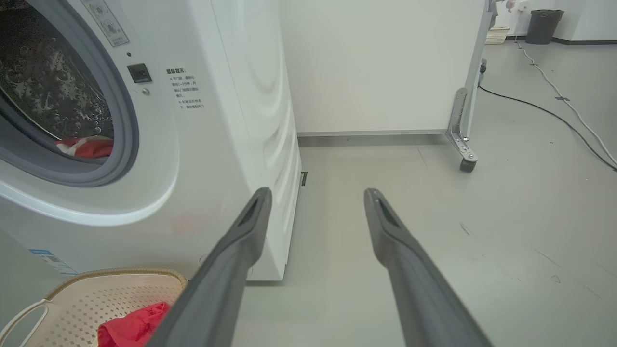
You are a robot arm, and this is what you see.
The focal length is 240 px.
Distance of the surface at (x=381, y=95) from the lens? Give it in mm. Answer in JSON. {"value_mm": 808}
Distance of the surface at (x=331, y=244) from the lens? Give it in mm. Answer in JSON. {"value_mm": 592}
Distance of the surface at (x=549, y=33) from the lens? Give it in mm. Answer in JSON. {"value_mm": 2051}
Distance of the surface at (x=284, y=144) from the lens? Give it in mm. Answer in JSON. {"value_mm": 558}
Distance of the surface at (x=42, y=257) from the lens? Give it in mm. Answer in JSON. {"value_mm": 504}
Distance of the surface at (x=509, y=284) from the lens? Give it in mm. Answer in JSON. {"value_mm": 466}
